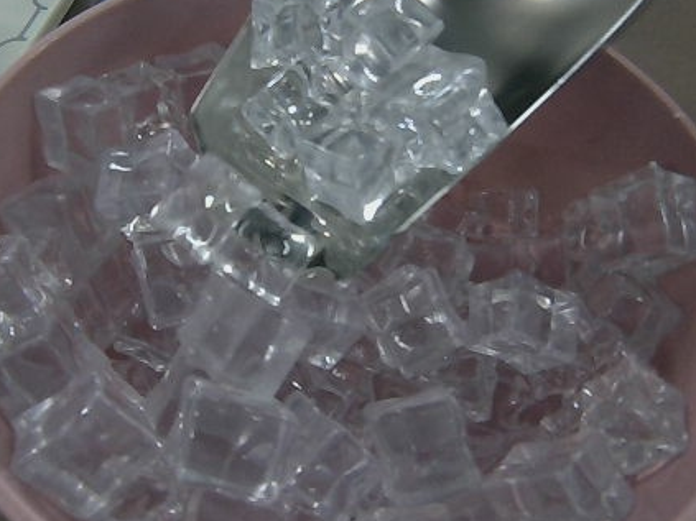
the surface at (366, 469) depth (centimeters) = 18.4
the surface at (627, 487) depth from viewpoint (centimeters) = 18.0
the surface at (617, 319) z-depth (centimeters) = 21.6
the surface at (366, 469) → the surface at (672, 375) length (centimeters) = 8.5
